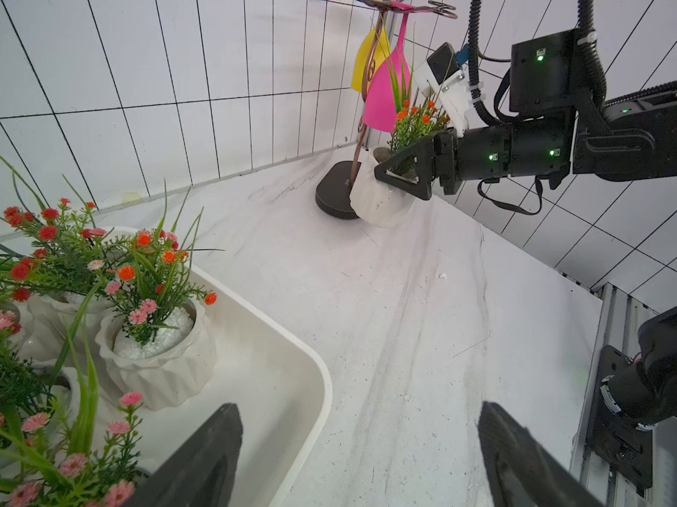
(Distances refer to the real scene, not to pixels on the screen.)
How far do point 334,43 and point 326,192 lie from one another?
0.340m

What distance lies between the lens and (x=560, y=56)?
233mm

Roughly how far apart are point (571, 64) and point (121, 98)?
22.36 inches

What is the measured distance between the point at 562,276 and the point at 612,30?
1.410 feet

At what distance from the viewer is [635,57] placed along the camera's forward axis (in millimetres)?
465

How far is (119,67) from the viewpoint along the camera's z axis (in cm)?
42.6

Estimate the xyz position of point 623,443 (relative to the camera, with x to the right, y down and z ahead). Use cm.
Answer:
(36.3, 22.8, 34.0)

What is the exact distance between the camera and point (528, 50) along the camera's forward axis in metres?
0.244

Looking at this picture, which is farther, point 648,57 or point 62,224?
point 648,57

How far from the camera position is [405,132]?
1.170 ft

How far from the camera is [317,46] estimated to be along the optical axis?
629 mm

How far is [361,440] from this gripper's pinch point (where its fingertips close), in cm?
25.7

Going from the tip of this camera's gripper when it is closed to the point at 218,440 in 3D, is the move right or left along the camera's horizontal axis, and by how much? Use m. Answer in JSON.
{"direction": "left", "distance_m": 0.039}

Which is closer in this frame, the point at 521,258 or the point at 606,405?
the point at 606,405

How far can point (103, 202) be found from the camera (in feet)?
1.646

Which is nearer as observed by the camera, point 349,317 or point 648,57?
point 349,317

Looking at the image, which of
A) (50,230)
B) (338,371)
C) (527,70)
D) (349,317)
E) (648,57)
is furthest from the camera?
(648,57)

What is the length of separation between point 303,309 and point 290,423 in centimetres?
14.0

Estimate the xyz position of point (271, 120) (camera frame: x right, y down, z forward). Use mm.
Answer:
(-146, -279, 648)

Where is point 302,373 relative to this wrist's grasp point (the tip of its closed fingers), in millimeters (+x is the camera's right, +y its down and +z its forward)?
(-43, 70, 213)

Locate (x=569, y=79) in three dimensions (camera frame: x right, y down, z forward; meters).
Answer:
(0.201, -0.142, 0.236)

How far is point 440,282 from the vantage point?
0.500 metres

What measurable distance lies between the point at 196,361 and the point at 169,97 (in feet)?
1.376

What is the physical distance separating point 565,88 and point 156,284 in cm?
38.1

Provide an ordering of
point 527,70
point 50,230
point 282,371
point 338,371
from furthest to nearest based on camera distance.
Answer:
point 338,371 > point 282,371 > point 527,70 > point 50,230

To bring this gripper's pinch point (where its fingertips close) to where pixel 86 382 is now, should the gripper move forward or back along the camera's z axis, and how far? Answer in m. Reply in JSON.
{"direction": "forward", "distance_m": 0.097}

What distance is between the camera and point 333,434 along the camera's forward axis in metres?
0.308
